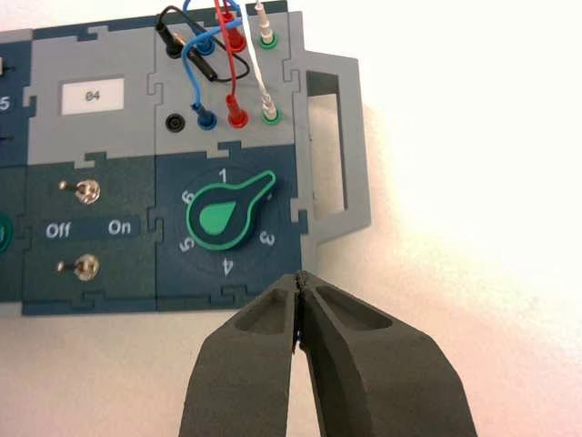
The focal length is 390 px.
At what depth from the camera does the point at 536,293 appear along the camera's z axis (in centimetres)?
32.8

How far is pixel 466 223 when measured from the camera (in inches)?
13.29

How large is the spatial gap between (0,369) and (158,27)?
0.336m

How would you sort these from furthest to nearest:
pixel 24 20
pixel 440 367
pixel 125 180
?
pixel 24 20
pixel 125 180
pixel 440 367

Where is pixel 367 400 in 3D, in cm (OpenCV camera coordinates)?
(1.4, 3.3, 7.0)

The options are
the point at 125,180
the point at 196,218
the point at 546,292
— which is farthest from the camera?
the point at 546,292

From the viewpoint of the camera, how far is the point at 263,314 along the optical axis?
97mm

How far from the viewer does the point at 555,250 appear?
0.331 meters

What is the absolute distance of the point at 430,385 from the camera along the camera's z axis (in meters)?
0.072

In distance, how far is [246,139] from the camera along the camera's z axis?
0.266 metres

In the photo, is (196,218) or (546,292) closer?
(196,218)

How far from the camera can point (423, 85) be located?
0.355 metres

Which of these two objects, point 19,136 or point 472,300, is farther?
point 472,300

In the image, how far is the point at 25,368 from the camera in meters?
0.344

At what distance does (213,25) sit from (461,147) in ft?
0.759

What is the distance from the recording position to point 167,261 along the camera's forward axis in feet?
0.850

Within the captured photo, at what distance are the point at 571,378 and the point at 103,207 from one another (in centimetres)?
38.6

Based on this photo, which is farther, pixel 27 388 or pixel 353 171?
pixel 27 388

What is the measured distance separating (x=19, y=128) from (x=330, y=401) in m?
0.299

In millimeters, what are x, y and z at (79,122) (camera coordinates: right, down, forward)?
(-155, -71, 276)

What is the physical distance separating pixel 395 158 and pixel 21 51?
315 mm

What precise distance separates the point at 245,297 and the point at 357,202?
97mm

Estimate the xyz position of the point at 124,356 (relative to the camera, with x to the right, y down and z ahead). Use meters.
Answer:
(-0.150, 0.124, 0.340)
